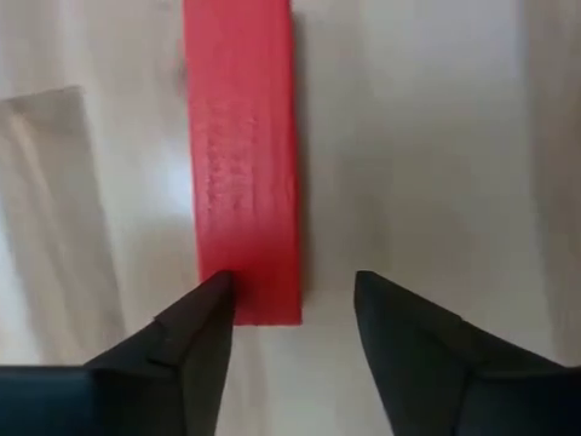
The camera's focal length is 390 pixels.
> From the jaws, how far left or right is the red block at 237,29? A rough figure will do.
16 mm left.
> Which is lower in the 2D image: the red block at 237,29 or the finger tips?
The finger tips.
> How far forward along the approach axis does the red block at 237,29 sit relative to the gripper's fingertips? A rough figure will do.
11 mm.
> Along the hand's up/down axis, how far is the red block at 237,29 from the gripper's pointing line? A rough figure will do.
67 mm up.
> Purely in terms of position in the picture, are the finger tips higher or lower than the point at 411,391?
Higher.
